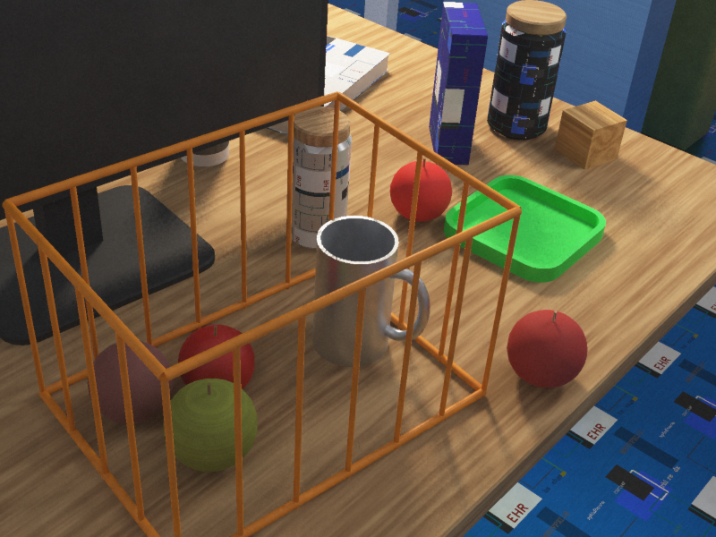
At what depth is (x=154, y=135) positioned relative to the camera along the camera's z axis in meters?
0.93

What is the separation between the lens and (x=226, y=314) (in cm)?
90.1

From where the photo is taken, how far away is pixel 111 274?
927 mm

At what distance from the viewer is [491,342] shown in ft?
2.63

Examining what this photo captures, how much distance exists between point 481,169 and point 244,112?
0.30 m

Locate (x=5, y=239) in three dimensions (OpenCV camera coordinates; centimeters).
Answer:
(-34.5, -2.8, 96.1)

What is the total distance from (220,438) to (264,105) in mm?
408

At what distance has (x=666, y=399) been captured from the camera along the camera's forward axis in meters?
1.95

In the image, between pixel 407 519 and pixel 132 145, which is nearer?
pixel 407 519

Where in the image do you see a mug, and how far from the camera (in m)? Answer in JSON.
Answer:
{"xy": [339, 273], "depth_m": 0.801}

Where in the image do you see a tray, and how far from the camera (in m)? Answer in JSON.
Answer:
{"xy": [541, 231], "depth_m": 1.038}

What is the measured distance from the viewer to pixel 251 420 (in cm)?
74.0

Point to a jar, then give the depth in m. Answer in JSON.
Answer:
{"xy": [526, 69], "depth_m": 1.133}

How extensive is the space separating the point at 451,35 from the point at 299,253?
11.36 inches

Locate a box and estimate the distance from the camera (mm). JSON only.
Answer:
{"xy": [457, 80], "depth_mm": 1074}

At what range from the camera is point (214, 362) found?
78.3 centimetres

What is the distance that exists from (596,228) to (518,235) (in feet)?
0.27

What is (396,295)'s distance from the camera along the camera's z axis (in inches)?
37.13

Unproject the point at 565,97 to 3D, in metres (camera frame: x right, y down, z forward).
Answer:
(0.528, -0.437, 2.503)

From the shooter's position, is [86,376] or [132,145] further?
[132,145]
